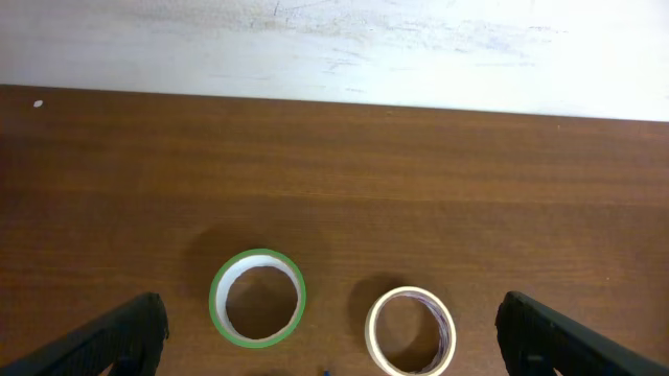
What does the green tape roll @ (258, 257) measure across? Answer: about 8.8 cm
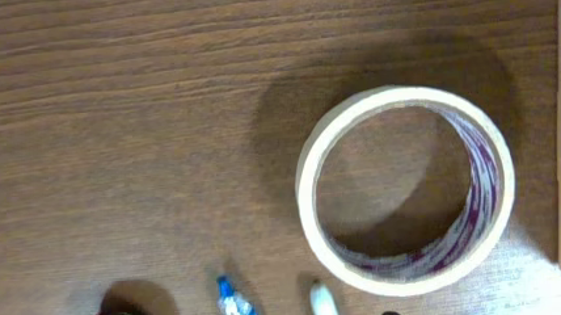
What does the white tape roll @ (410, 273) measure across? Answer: about 8.9 cm
